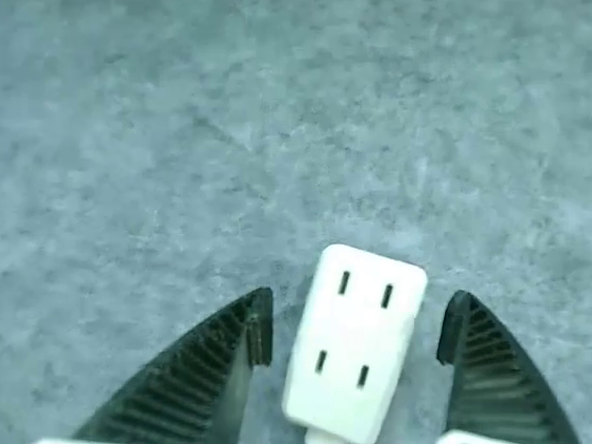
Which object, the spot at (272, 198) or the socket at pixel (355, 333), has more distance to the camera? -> spot at (272, 198)
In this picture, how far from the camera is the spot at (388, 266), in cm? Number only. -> 12.6
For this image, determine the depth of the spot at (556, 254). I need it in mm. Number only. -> 136
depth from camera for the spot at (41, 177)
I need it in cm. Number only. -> 17.8
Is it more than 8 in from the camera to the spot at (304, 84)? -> no
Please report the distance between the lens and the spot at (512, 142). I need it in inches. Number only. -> 5.7
